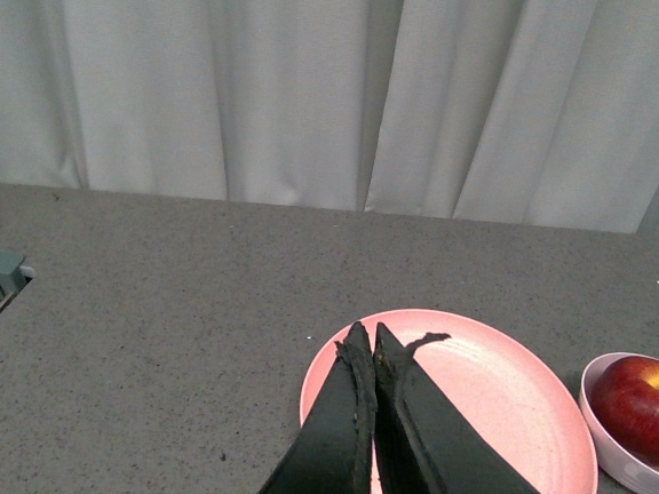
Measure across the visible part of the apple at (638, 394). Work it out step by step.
Actual span ≈ 7.7 cm
Endpoints: (638, 356), (638, 457)
Apparent span = 457 - 356 = 101 px
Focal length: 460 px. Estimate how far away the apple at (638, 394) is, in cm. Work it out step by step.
Depth = focal length * actual span / apparent span = 460 * 7.7 / 101 = 35.1 cm
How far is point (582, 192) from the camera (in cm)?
62.6
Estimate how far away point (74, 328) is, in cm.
45.3
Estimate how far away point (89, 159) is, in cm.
65.2
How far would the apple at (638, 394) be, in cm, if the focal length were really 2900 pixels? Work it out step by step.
Depth = focal length * actual span / apparent span = 2900 * 7.7 / 101 = 221.1 cm
